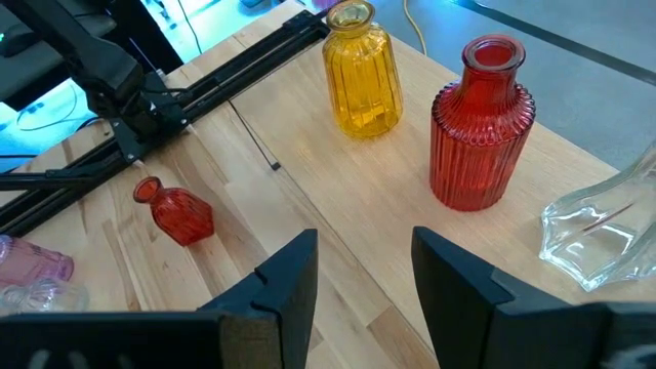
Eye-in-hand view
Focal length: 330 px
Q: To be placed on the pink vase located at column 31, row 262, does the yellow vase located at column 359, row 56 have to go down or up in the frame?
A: down
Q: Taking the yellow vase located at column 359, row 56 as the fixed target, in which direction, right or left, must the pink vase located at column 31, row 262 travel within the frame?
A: right
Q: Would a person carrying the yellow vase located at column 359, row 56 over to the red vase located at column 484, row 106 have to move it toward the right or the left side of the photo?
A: right
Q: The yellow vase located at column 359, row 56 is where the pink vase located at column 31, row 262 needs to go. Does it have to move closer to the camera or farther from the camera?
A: closer
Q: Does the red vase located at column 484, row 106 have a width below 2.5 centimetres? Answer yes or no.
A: no
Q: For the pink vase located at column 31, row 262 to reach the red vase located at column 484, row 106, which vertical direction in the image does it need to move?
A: up
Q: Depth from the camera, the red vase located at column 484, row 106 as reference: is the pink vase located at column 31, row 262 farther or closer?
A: farther
